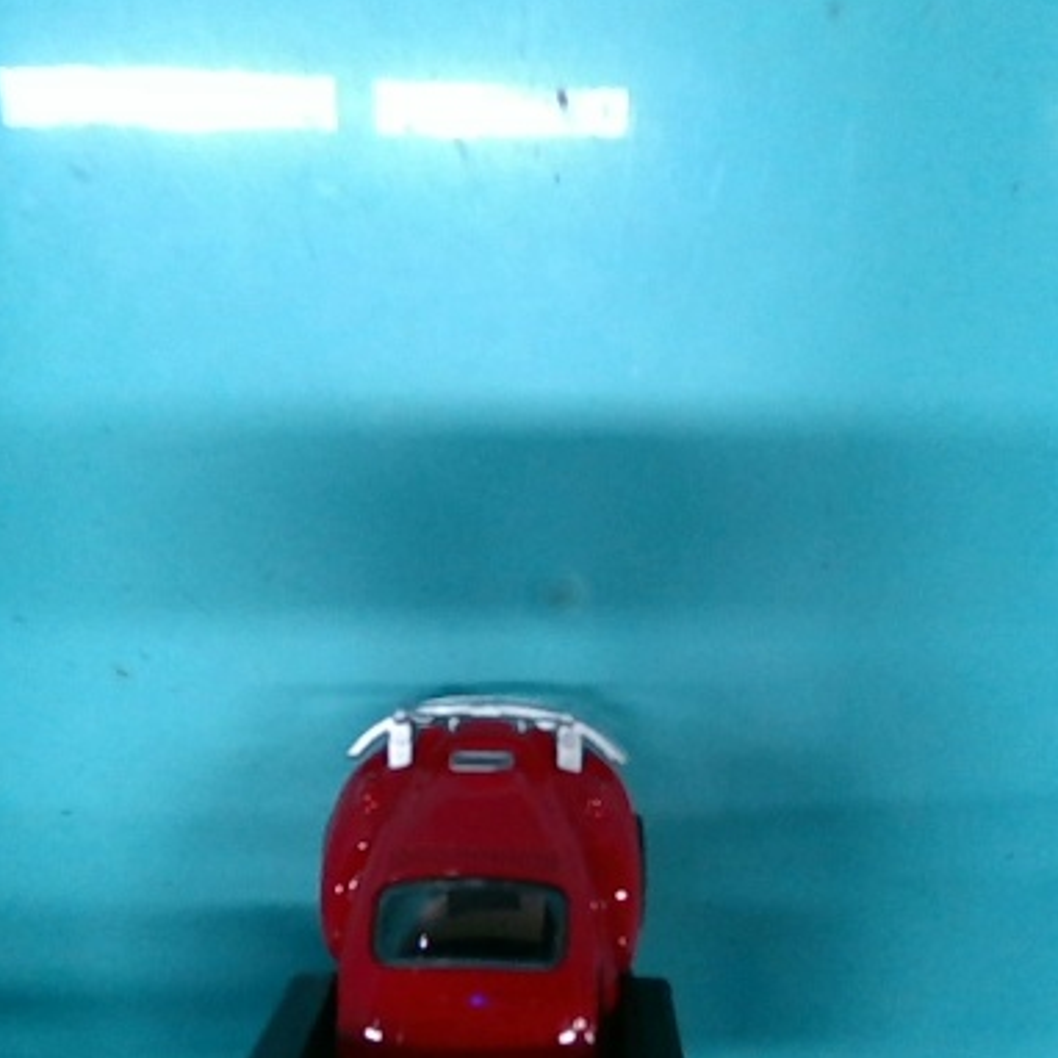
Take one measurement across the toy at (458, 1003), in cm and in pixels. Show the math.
True size ≈ 3.5 cm
Edges: (336, 1003), (613, 1003)
Size in the image = 613 - 336 = 277 px
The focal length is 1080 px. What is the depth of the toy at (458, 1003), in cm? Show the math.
Depth = focal length × true size / size in the image = 1080 × 3.5 / 277 = 13.6 cm
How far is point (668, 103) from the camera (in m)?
0.150
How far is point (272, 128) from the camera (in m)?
0.148
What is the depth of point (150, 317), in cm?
15.3
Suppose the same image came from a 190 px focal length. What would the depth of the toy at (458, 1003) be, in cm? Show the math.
Depth = focal length × true size / size in the image = 190 × 3.5 / 277 = 2.4 cm
